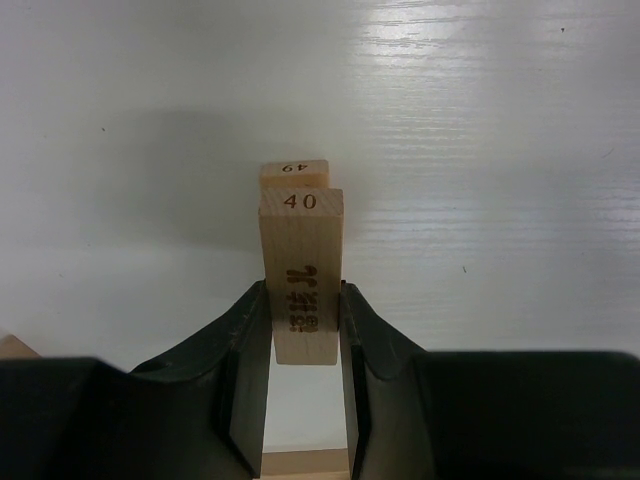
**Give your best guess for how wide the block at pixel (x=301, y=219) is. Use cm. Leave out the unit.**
2.4

